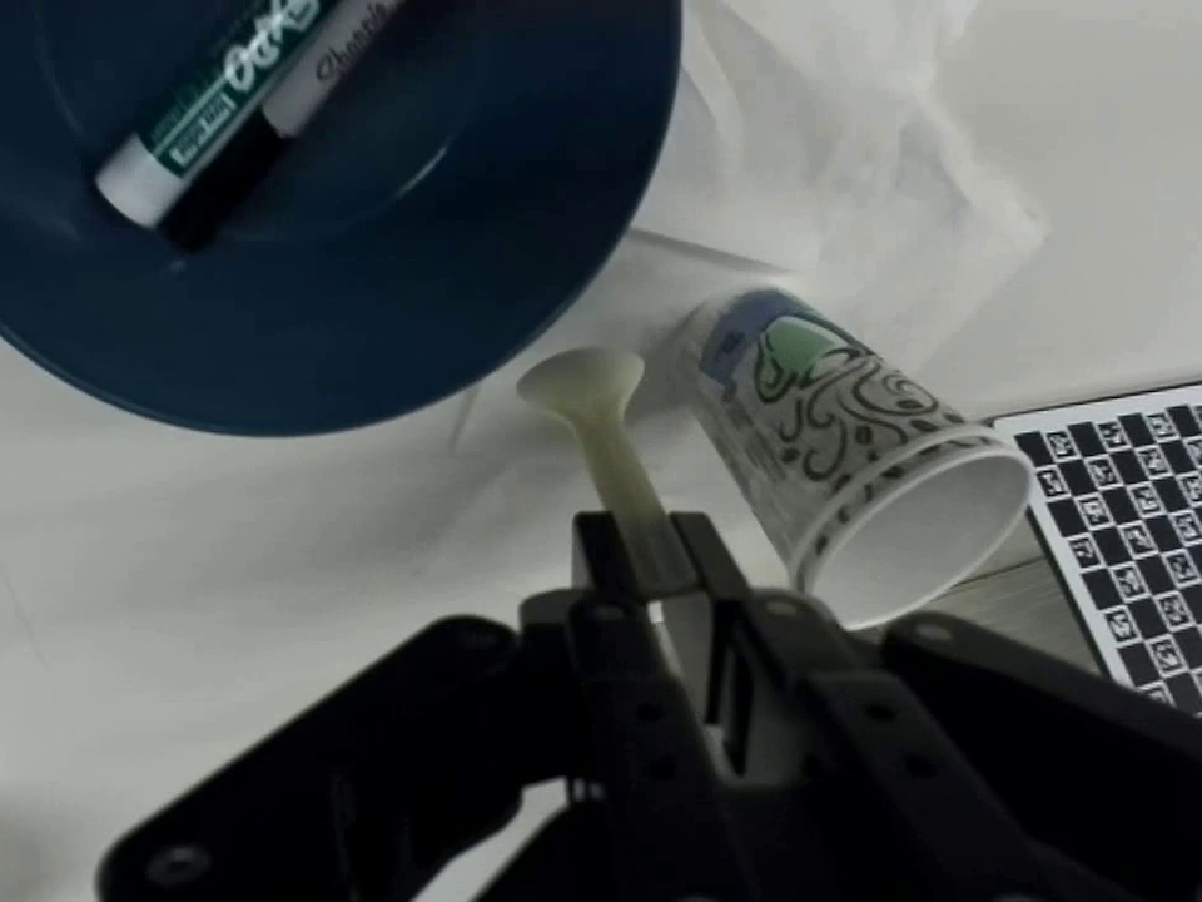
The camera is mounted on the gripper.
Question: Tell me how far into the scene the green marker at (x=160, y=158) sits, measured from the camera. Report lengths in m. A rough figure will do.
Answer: Around 0.24 metres

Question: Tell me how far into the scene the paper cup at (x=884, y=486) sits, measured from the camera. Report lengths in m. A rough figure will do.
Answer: Around 0.29 metres

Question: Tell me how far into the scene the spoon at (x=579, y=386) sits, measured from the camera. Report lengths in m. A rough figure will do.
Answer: Around 0.20 metres

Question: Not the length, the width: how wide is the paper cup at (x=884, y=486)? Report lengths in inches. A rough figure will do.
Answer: Around 3 inches

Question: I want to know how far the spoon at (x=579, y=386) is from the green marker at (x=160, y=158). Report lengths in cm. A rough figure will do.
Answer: Around 13 centimetres

